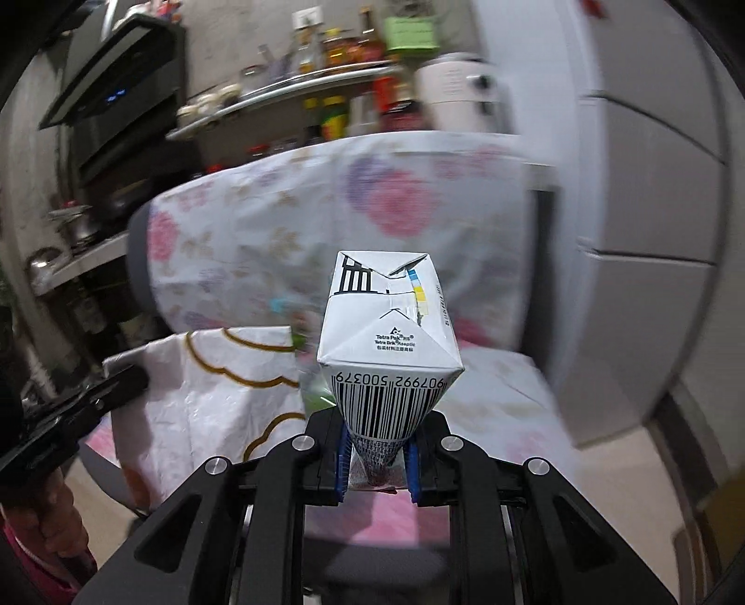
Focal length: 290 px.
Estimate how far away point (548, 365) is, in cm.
57.0
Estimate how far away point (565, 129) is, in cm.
35.9
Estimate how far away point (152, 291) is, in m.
0.508
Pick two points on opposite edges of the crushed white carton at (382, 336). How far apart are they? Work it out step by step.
True size ≈ 5.6 cm
Endpoints: (358, 251), (411, 435)
Size in the image = sqrt((411 - 358)^2 + (435 - 251)^2) = 191 px
